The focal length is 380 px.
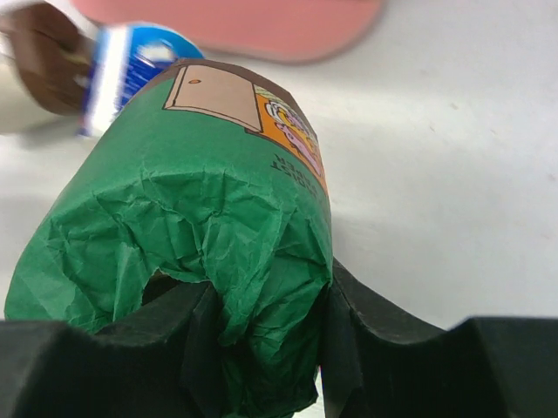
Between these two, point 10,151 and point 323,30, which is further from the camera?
point 10,151

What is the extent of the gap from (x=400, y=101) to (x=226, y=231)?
0.328m

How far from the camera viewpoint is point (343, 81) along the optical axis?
39.2 centimetres

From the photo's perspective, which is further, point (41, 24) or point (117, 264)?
point (41, 24)

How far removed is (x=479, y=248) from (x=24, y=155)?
0.513m

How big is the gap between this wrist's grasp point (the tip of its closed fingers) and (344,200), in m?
0.227

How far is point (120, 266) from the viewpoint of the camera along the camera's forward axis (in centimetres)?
9.9

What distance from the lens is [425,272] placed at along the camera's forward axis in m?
0.335

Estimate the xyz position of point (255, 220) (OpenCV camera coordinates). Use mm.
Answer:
(-6, 3, 97)

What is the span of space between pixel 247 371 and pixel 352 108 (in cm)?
32.5

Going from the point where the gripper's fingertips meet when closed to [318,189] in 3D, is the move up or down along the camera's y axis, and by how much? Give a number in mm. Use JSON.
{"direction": "up", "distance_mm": 24}

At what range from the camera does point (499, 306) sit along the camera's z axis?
12.47 inches

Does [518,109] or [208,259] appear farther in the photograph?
[518,109]

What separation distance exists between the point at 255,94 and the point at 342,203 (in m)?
0.241

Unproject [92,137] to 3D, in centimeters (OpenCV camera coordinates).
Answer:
(-16.0, -6.2, 32.4)

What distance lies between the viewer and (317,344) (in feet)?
0.368

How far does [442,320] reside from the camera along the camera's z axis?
324mm

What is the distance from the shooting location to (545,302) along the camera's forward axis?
1.018ft

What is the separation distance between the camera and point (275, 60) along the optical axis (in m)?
0.400

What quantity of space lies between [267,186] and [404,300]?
27.8 centimetres

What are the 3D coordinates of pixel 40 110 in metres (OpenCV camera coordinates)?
(-0.254, -0.105, 0.399)

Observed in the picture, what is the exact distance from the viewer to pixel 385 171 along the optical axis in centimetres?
36.2

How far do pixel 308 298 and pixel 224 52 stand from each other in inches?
15.32

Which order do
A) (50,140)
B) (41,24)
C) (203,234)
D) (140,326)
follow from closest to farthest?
(140,326) → (203,234) → (41,24) → (50,140)

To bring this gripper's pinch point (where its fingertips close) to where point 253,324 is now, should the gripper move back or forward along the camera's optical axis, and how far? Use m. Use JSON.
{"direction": "back", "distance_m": 0.048}

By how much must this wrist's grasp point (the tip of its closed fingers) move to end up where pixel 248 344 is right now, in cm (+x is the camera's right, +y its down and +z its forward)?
(-0.6, 1.9, -4.6)

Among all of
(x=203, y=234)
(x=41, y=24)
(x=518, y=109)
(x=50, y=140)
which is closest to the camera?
(x=203, y=234)
